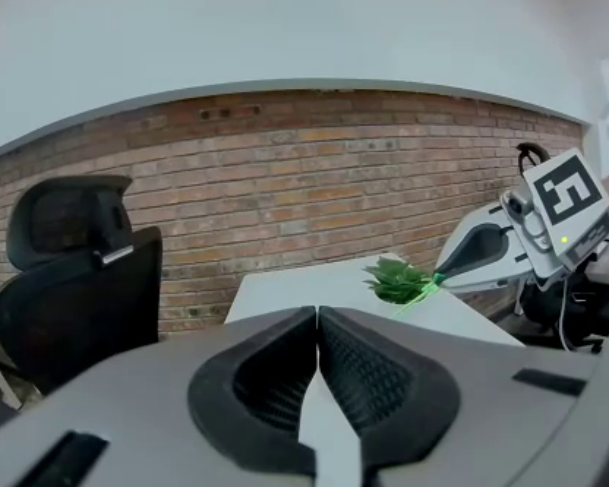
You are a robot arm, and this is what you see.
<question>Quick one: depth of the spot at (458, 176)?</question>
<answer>The camera is separated from the spot at (458, 176) by 93 cm.</answer>
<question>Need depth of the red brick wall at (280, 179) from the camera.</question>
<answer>Judging by eye, the red brick wall at (280, 179) is 81 cm from the camera.</answer>
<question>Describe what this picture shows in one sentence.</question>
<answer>A wrist-camera view past a dark gripper shows a white table with a bunch of green leaves by a second gripper on the right, a black office chair on the left, and a brick wall behind.</answer>
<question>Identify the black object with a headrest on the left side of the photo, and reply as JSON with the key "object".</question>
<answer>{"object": "office chair"}</answer>
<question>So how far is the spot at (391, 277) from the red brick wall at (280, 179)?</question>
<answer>The spot at (391, 277) and the red brick wall at (280, 179) sit about 55 cm from each other.</answer>
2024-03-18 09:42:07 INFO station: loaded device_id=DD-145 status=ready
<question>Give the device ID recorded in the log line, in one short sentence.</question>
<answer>The device ID is DD-145.</answer>
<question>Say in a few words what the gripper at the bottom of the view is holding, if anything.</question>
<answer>Nothing; it looks empty.</answer>
